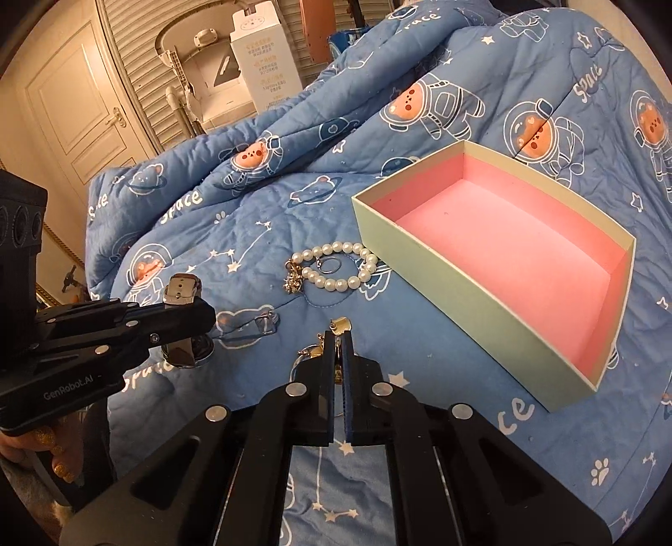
> I want the one farther from the camera, the spot at pixel (329, 230) or the spot at pixel (265, 194).
spot at pixel (265, 194)
> Estimate how far from the lens the spot at pixel (274, 214) is. Report lengths in inches. Roughly is fine. Leave out the unit.
11
> Distance from the spot at pixel (274, 214) to the spot at pixel (265, 194)? Report lengths in inches. Roughly is fine. Leave out the unit.
2
